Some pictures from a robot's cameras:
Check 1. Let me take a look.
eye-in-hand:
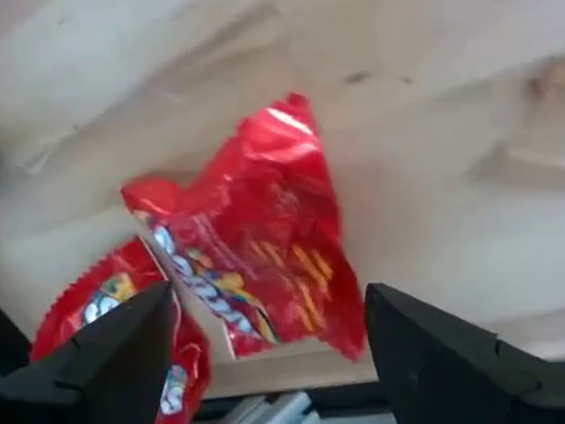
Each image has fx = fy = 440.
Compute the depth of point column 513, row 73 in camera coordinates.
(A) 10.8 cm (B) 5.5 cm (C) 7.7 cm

(A) 10.8 cm

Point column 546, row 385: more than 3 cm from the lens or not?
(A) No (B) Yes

(B) Yes

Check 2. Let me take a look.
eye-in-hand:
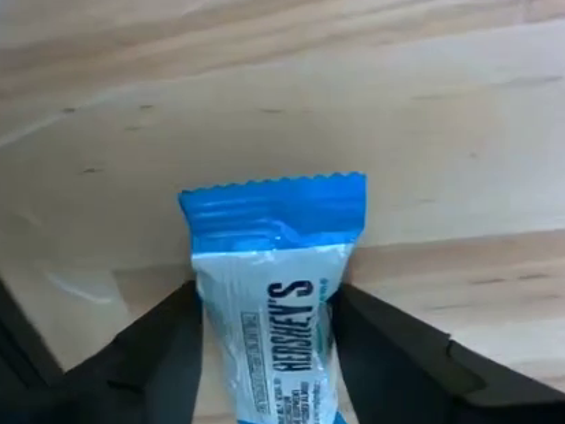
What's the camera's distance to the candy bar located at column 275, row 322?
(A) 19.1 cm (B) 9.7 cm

(B) 9.7 cm

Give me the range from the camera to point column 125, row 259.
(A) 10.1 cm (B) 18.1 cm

(A) 10.1 cm

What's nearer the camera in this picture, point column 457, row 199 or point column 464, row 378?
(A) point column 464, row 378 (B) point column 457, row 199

(A) point column 464, row 378

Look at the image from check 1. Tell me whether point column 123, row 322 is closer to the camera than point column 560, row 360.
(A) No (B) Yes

(B) Yes

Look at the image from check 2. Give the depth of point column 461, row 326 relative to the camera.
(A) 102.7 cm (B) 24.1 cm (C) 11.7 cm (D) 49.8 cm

(C) 11.7 cm

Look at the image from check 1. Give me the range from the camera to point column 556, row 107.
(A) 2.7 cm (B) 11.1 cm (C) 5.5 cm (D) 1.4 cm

(B) 11.1 cm

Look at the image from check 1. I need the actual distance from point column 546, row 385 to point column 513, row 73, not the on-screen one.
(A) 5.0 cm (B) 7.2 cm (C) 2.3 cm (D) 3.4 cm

(B) 7.2 cm

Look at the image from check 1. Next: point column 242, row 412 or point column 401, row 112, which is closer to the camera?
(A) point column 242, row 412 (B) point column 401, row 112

(B) point column 401, row 112

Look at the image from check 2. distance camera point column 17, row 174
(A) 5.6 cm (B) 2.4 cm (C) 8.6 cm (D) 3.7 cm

(C) 8.6 cm

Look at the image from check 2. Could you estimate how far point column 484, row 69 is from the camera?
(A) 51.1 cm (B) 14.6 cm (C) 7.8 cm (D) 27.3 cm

(C) 7.8 cm

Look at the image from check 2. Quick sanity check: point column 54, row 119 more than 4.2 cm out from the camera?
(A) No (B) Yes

(B) Yes

